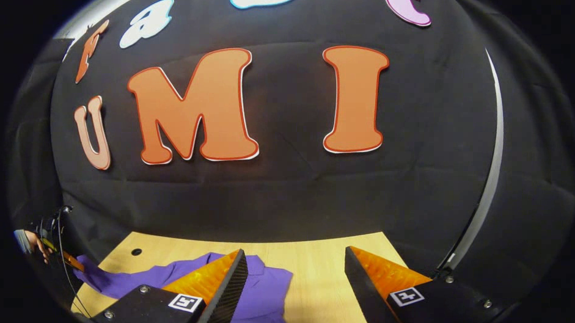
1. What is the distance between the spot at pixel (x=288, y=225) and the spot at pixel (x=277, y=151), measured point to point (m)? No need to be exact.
0.29 m
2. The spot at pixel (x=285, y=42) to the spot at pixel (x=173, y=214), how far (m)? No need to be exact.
0.67 m
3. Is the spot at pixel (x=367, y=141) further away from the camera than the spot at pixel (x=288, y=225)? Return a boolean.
false
